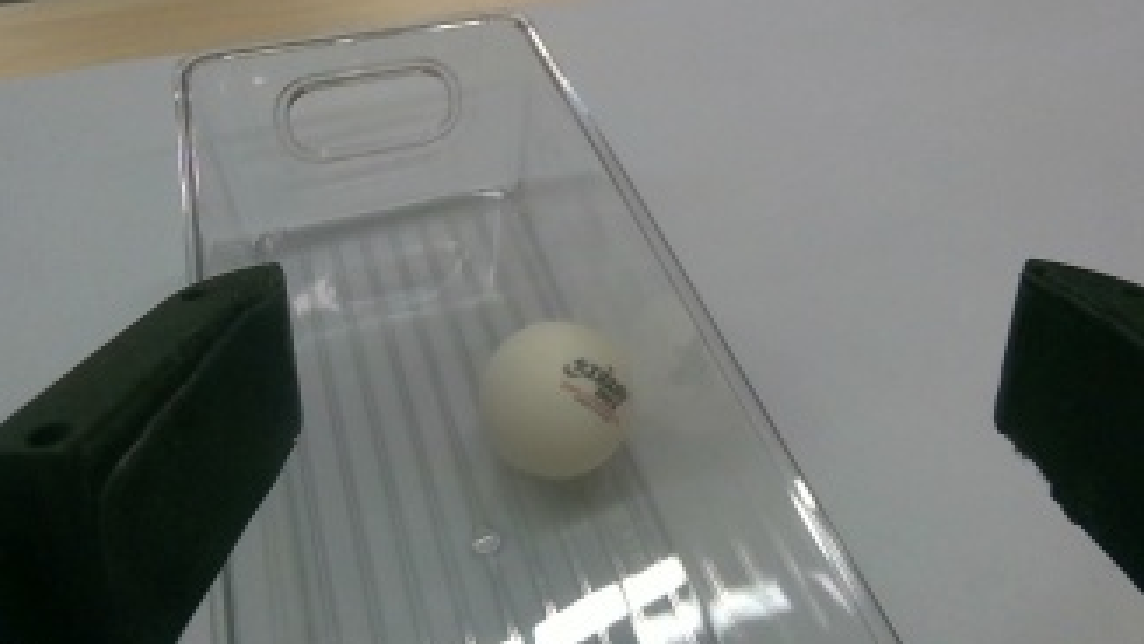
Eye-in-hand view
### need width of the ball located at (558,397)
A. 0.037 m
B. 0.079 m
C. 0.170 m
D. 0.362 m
A. 0.037 m

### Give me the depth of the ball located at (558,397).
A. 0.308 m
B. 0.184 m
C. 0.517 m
B. 0.184 m

